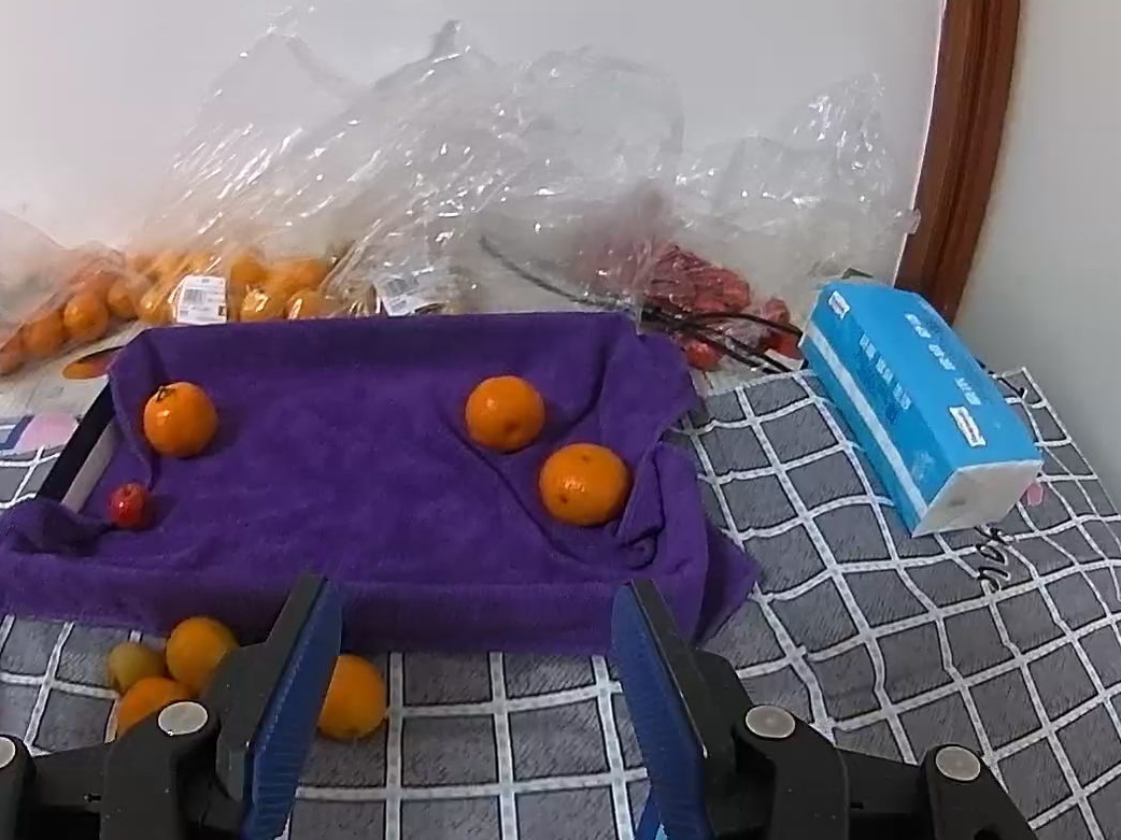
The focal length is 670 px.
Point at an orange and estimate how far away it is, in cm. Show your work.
Location: (585, 481)
Edge pixels: (539, 483), (629, 483)
Apparent span = 629 - 539 = 90 px
Physical span ~ 4.2 cm
Depth = focal length * physical span / apparent span = 670 * 4.2 / 90 = 31.3 cm
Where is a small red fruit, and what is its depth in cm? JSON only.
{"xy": [131, 500], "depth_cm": 31.0}
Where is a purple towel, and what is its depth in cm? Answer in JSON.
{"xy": [341, 466], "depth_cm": 34.4}
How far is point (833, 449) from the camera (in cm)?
33.1
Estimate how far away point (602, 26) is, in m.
0.44
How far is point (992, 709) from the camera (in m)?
0.21
